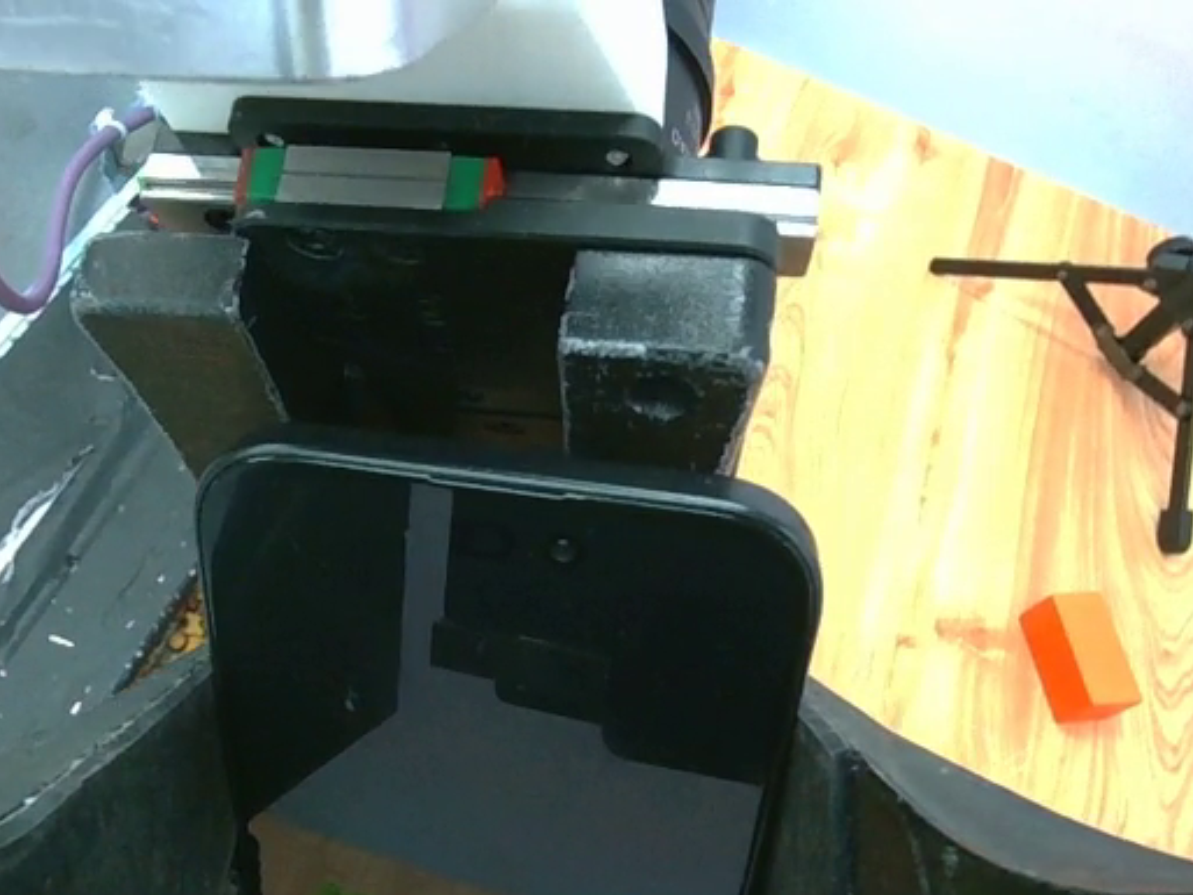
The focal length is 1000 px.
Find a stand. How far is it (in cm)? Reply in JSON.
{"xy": [1182, 277], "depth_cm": 46.6}
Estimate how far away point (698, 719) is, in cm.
11.6
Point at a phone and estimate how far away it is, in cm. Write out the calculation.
Location: (510, 621)
Endpoints: (204, 600), (788, 738)
Apparent size = sqrt((788 - 204)**2 + (738 - 600)**2) = 600 px
Physical size ~ 7.1 cm
Distance from the camera = focal length * physical size / apparent size = 1000 * 7.1 / 600 = 11.8 cm
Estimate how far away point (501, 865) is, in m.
0.132
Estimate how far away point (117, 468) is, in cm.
39.8
